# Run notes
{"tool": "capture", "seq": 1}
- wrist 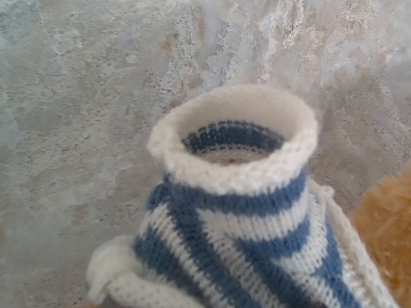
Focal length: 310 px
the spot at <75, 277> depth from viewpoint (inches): 6.2
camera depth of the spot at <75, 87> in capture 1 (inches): 6.6
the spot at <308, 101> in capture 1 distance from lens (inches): 7.2
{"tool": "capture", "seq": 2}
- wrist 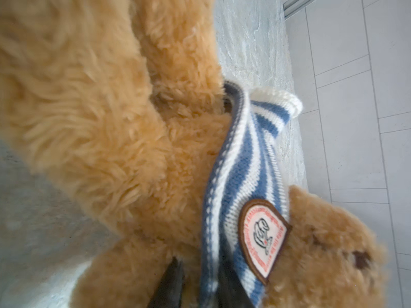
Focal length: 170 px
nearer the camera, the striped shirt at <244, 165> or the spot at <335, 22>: striped shirt at <244, 165>
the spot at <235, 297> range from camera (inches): 2.4
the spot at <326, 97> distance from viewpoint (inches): 21.5
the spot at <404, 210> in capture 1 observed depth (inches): 4.2
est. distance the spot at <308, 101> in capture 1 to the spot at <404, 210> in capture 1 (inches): 3.5
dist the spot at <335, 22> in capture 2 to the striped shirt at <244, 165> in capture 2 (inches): 25.9
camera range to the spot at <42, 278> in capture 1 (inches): 6.2
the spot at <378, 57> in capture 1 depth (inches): 7.5
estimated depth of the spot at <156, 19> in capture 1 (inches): 6.9
